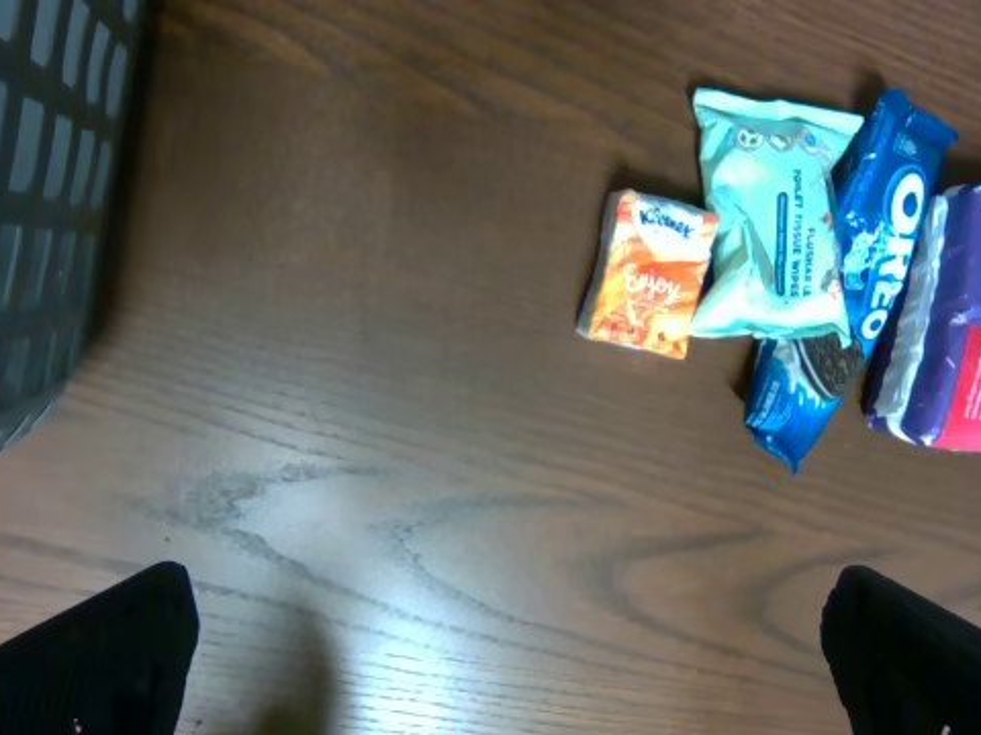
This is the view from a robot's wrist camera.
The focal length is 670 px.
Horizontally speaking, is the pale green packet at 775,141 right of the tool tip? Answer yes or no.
yes
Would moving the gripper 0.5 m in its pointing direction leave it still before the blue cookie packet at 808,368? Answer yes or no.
no
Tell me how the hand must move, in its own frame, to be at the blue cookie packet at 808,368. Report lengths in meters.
0.152 m to the right; 0.075 m down; 0.230 m forward
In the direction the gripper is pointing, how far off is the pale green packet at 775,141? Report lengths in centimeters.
25.7 cm
